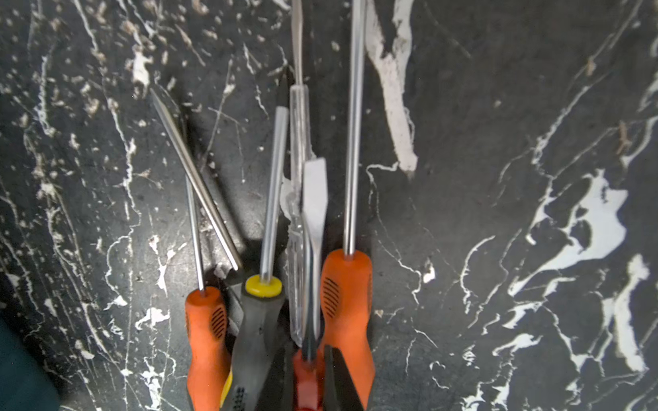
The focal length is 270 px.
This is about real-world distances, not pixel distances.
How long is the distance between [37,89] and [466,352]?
220 mm

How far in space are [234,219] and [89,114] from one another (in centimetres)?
6.6

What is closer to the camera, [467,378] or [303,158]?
[303,158]

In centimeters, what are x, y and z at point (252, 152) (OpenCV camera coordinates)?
(-3.0, -1.9, 10.4)

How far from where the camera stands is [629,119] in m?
0.103

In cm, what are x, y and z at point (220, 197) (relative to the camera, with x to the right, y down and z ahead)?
(-4.6, -0.3, 11.1)

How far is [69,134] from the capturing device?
0.099m

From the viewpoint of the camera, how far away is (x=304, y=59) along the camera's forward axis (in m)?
0.093

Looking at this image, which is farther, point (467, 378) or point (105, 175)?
point (467, 378)

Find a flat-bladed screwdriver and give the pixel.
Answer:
(314, 199)

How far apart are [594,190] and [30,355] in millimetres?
294

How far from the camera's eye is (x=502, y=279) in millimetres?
128

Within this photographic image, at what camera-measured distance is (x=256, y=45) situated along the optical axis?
0.297 ft

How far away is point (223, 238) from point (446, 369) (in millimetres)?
136

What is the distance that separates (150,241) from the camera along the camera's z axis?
118 millimetres

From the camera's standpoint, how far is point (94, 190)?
108mm

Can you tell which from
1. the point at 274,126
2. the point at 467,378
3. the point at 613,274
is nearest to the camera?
the point at 274,126

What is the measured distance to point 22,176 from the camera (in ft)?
0.345
